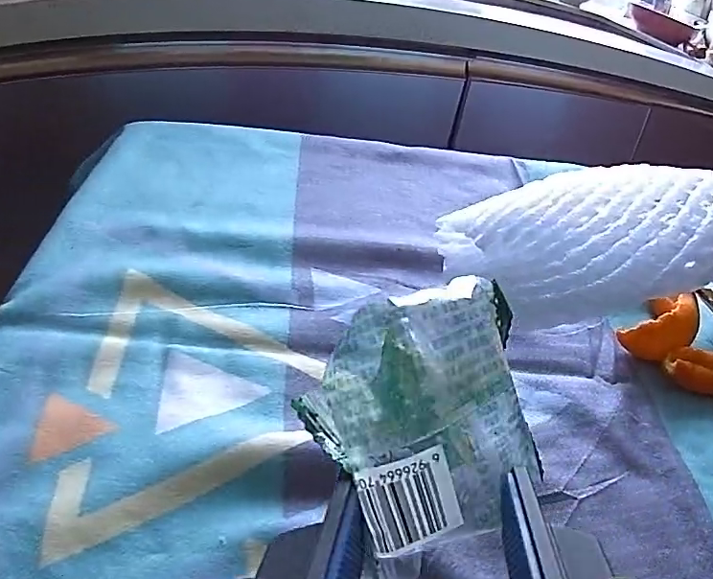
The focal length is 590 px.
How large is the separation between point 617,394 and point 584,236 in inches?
4.51

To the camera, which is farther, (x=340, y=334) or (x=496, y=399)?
(x=340, y=334)

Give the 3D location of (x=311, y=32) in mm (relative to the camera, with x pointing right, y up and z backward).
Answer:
(-49, 254, -545)

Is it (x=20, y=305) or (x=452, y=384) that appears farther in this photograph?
(x=20, y=305)

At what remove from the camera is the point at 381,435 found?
4.35 inches

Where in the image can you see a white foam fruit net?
(591, 262)

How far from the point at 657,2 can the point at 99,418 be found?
175.1 centimetres

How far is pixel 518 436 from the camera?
0.121m

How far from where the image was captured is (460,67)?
629mm

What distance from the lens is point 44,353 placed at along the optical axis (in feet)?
0.696

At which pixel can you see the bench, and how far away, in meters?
(198, 328), 0.240 meters

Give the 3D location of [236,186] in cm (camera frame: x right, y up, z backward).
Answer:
(-7.2, 6.1, -34.2)

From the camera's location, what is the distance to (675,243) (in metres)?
0.154

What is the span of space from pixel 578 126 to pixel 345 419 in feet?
2.429

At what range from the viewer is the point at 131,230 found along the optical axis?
11.33 inches

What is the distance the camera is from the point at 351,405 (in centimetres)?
11.1

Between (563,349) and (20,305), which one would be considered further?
(563,349)

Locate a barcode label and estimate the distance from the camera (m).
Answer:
(410, 503), 0.107 m

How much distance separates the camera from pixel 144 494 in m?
0.171

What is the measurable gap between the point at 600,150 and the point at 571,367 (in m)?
0.624
